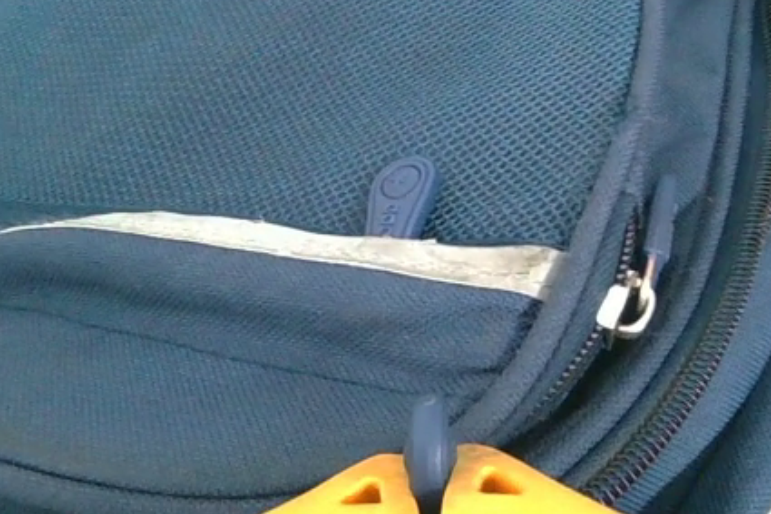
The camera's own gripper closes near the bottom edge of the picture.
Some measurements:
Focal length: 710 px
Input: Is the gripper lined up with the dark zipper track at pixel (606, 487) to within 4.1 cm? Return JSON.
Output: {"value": true}
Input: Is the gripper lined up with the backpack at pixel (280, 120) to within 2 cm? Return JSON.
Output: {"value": false}
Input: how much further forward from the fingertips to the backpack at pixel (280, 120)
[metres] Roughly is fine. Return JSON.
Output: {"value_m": 0.08}
